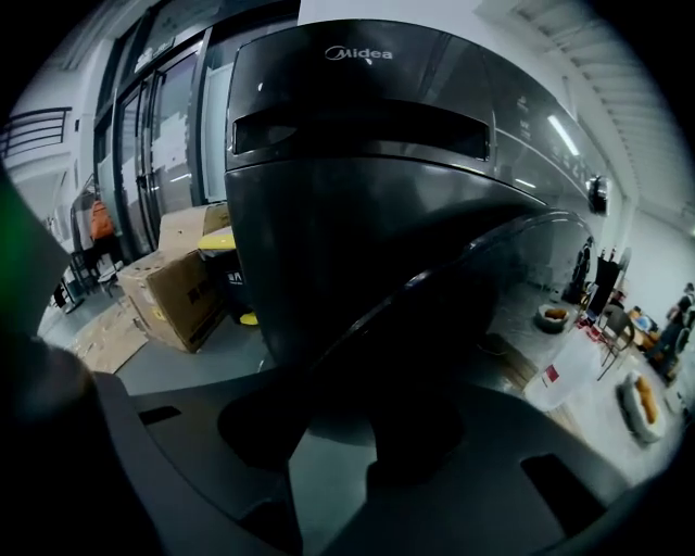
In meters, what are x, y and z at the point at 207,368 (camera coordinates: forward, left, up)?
(0.592, 0.658, -0.421)

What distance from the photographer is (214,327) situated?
2.672 ft

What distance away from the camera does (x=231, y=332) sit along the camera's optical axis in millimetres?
809

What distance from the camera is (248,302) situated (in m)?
0.815

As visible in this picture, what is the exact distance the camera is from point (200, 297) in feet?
2.359

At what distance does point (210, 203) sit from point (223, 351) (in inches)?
46.95

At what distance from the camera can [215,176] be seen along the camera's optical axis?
0.951 meters

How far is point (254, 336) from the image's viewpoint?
2.662ft

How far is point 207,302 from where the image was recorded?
778 millimetres

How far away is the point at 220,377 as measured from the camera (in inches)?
22.48

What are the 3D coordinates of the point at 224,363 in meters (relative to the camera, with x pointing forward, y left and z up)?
(0.637, 0.584, -0.398)

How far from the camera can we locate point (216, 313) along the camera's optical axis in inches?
33.45

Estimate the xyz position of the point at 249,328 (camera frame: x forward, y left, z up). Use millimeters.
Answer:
(855, 557, -276)
